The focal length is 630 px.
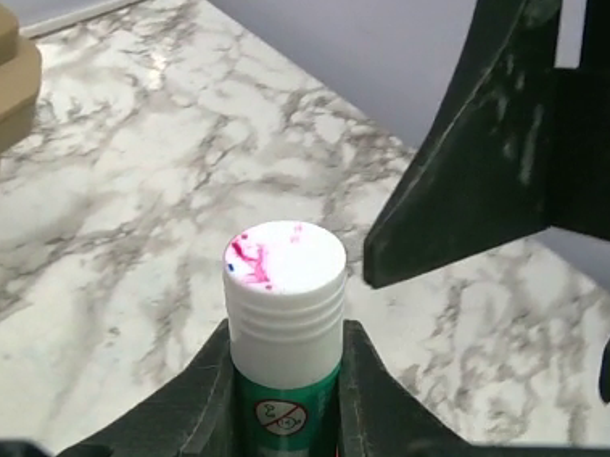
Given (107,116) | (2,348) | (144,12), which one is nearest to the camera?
(2,348)

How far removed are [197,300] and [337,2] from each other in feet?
1.495

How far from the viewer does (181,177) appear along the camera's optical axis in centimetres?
60.7

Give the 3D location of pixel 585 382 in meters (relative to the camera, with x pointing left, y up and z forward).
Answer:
(-0.292, -0.160, 0.640)

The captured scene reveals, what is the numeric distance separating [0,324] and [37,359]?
0.037 m

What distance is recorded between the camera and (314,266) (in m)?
0.098

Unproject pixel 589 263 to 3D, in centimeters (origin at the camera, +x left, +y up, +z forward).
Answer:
(-36.4, -4.4, 79.1)

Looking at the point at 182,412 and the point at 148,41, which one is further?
the point at 148,41

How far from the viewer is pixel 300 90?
2.587ft

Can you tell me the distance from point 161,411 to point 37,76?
0.301 metres

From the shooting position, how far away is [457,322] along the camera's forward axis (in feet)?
2.052

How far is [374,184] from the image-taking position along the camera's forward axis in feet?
2.364

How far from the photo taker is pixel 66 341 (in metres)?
0.452

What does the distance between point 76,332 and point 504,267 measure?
1.544 feet

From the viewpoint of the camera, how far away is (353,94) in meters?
0.841

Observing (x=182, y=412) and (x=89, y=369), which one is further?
(x=89, y=369)

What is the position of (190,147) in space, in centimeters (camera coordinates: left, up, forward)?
(11.4, 8.1, 64.0)

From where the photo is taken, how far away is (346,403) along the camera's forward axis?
96 millimetres

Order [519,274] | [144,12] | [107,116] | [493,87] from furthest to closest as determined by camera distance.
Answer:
[144,12], [519,274], [107,116], [493,87]

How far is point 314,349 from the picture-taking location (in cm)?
10.1

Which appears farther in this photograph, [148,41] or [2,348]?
[148,41]

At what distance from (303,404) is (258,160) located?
0.572 meters

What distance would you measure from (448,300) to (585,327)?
0.185 metres
